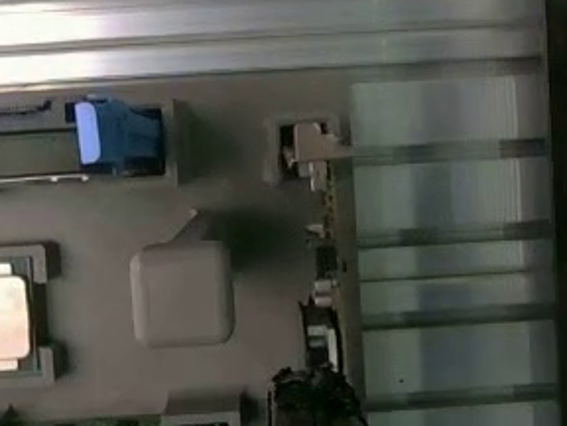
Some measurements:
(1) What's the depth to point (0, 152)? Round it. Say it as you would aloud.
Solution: eight inches
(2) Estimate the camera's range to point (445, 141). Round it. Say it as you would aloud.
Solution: fifteen inches
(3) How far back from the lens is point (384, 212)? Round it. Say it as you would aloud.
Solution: fifteen inches
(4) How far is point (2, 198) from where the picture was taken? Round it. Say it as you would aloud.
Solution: fourteen inches
